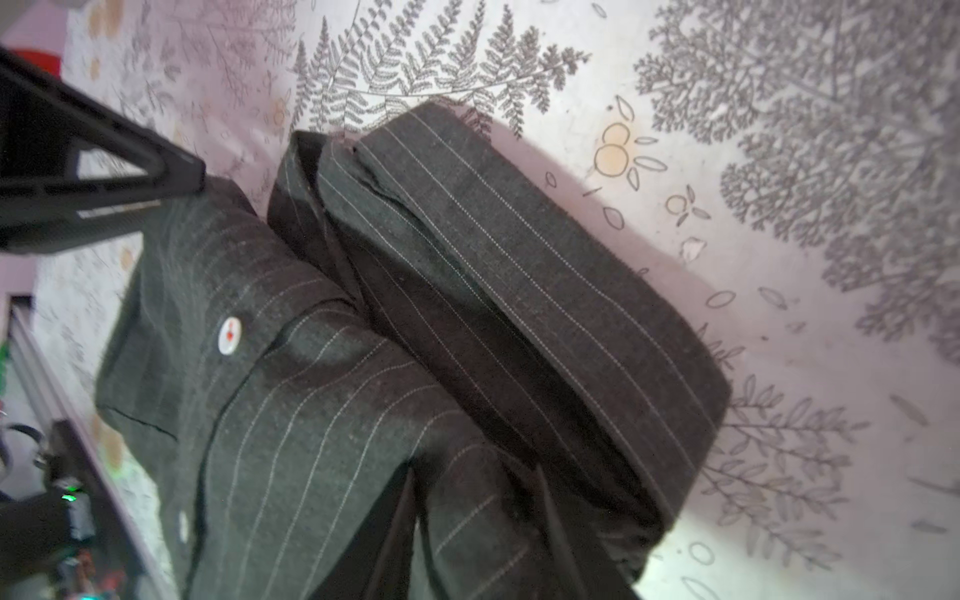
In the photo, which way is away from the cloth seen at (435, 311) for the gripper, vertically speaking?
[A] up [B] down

B

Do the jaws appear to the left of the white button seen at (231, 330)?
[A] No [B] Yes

A

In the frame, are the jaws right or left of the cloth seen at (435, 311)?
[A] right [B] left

A

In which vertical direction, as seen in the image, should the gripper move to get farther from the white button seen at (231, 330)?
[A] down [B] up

A

